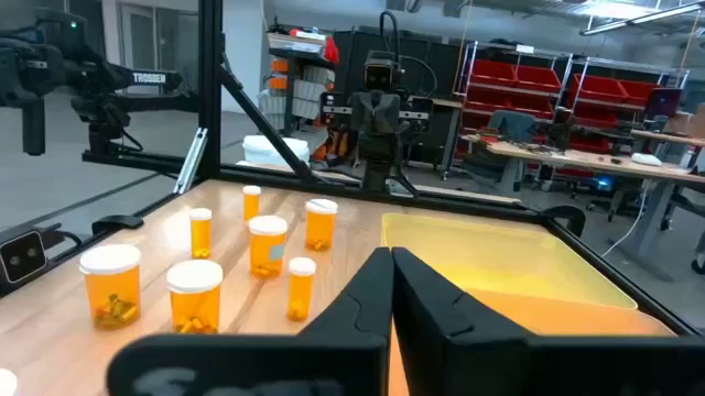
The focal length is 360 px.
To get to the small bottle at (302, 265) in this view, which way must the cap at (108, 259) slide, left or right?
Answer: right
Which vertical direction in the image takes the gripper away from the small bottle at (302, 265), down or up?
Answer: up
